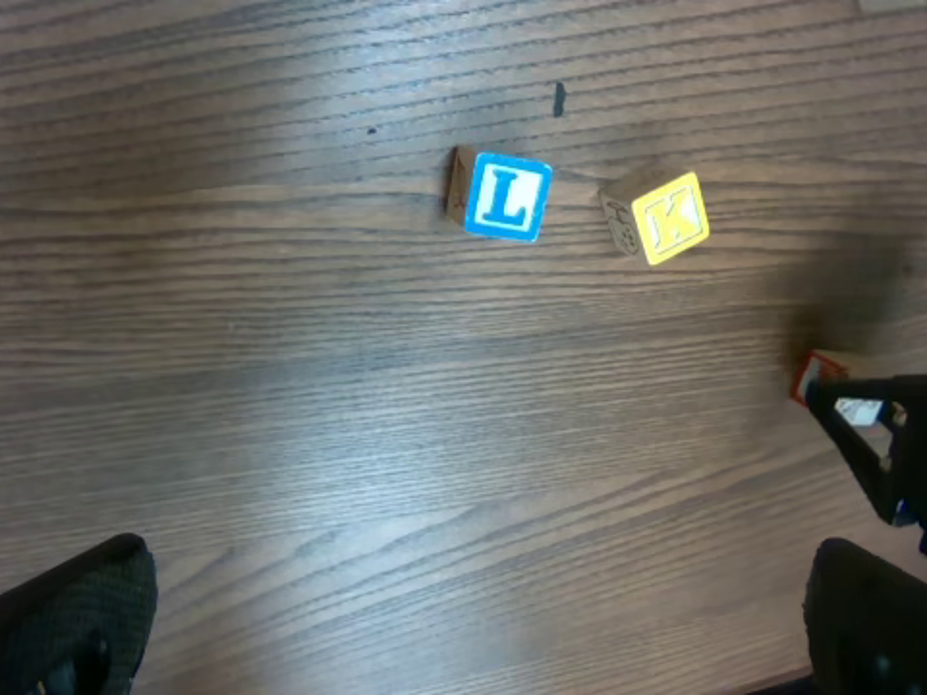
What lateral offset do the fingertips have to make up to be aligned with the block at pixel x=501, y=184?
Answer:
Right 1.1 centimetres
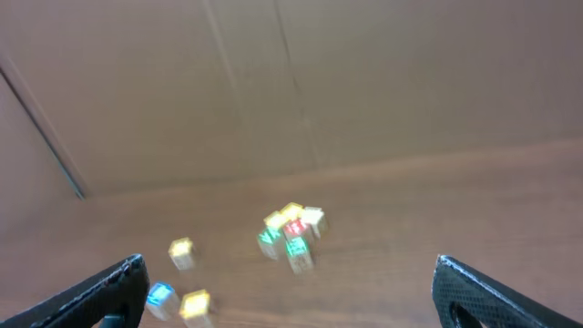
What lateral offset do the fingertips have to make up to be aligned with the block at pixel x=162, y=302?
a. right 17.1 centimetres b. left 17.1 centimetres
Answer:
b.
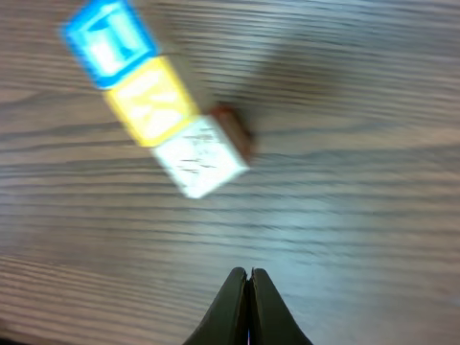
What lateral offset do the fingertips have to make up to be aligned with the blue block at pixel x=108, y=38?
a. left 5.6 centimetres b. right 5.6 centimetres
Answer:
a.
